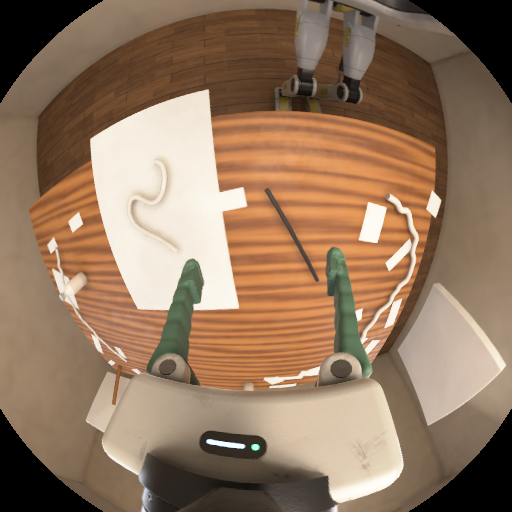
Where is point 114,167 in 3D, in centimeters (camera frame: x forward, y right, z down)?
(36.8, -41.8, -26.1)

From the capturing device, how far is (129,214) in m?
0.419

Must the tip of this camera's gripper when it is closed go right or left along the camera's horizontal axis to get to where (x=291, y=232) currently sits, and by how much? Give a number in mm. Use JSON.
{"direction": "right", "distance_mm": 87}

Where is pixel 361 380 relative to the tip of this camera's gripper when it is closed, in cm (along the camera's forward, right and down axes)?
(-13.3, 2.9, 3.1)

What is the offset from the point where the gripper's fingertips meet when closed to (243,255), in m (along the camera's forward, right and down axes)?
(0.326, -0.042, -0.012)

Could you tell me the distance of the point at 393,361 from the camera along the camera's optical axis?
1969 millimetres

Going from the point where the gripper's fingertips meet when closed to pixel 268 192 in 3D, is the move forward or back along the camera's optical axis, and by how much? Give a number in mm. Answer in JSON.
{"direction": "forward", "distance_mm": 242}

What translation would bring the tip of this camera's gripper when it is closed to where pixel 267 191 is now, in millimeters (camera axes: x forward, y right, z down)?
(241, 21, -168)

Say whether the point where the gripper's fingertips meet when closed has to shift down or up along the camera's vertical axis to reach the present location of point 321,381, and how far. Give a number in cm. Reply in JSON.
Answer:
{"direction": "down", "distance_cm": 3.7}

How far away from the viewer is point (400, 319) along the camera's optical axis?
1792 mm

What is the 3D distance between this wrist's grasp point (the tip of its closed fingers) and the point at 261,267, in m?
0.345

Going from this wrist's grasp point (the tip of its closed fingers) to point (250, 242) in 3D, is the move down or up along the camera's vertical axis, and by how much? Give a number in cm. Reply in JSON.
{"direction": "up", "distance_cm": 4.8}

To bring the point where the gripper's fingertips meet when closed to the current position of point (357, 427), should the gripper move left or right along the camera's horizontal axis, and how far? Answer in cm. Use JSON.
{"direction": "right", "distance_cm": 2.2}

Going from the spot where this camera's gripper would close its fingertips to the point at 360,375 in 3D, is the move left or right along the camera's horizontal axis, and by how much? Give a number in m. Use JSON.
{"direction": "right", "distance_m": 0.035}

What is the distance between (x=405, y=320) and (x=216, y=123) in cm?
295.0

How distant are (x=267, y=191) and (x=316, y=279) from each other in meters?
0.301

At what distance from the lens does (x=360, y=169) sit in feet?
1.304

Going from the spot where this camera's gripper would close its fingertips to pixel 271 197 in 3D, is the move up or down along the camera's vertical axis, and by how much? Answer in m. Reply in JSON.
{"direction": "up", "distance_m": 0.155}

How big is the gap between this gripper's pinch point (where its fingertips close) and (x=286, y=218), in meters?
0.302
